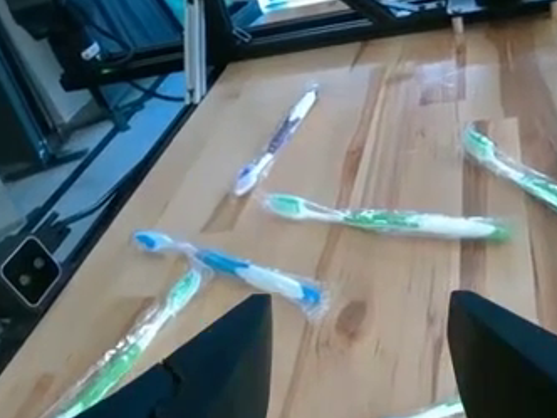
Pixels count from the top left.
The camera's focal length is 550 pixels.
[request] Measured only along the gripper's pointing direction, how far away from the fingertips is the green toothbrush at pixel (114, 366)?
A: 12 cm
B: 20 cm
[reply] B
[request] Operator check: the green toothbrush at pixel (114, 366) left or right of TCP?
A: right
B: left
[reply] B
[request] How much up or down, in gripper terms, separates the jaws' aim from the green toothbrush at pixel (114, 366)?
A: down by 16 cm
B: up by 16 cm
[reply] A
